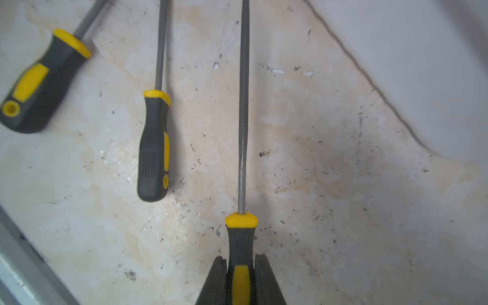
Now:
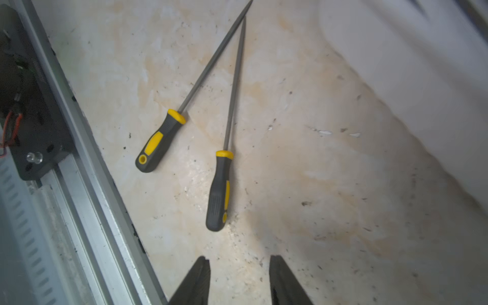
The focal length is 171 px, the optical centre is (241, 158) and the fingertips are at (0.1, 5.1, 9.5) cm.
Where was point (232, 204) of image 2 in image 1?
[175, 166]
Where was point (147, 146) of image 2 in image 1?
[18, 87]
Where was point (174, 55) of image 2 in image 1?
out of view
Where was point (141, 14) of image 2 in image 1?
out of view
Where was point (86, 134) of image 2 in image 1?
out of view
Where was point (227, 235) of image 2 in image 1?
[171, 207]
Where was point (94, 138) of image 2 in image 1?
out of view
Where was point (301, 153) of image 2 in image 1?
[255, 95]
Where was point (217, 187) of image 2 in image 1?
[151, 139]
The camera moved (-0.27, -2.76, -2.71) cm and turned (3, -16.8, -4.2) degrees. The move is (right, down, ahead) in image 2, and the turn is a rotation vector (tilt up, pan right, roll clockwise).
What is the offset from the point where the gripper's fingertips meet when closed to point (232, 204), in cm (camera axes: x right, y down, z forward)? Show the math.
In image 1: (175, 166)
Lens distortion: small, but non-square pixels can throw off triangulation
Depth by eye ≈ 14.8 cm
Right of the camera ≈ -0.7 cm
Down from the camera ≈ 3.7 cm
From the fingertips = (right, down, depth) - fingertips = (-0.7, 3.7, 14.8) - (0.1, 5.1, 9.5) = (-0.8, -1.4, 5.3) cm
Between the fingers? no
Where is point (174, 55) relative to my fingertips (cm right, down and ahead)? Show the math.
In image 1: out of view, so can't triangulate
Depth by eye ≈ 16.7 cm
Right of the camera ≈ -6.5 cm
Down from the camera ≈ -9.5 cm
From the fingertips = (right, down, depth) - fingertips = (-6.5, -9.5, 16.7) - (0.1, 5.1, 9.5) = (-6.6, -14.6, 7.2) cm
Between the fingers? no
